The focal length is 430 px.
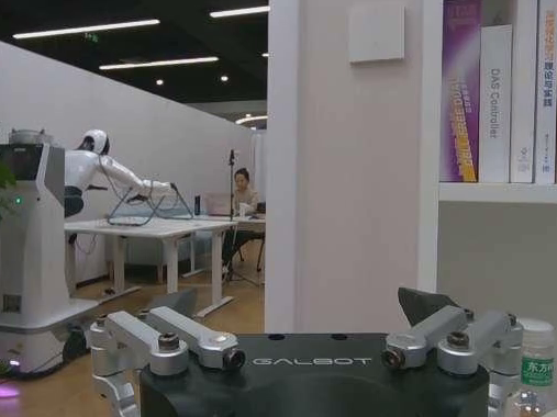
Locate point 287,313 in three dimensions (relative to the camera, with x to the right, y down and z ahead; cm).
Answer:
(1.3, 17.5, 72.5)

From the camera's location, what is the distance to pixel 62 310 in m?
2.485

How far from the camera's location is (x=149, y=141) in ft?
16.462

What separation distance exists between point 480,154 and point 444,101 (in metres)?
0.070

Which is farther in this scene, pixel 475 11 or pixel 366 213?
pixel 366 213

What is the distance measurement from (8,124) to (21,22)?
4473 millimetres

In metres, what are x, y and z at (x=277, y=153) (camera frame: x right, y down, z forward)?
(-0.003, -0.093, 0.717)

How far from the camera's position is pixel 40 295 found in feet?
7.567

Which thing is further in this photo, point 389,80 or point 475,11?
point 389,80

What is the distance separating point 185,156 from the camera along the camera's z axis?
563.2 centimetres

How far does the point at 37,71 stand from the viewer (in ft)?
12.228

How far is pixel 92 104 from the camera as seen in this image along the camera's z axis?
4271mm

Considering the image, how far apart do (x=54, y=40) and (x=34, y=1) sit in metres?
0.815

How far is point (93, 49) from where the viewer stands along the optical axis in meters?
6.960

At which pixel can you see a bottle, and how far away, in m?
[537,368], 0.421 m

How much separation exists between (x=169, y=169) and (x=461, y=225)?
196.93 inches

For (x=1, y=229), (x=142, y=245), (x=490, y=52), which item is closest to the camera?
(x=490, y=52)

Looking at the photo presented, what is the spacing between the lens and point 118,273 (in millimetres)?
3808
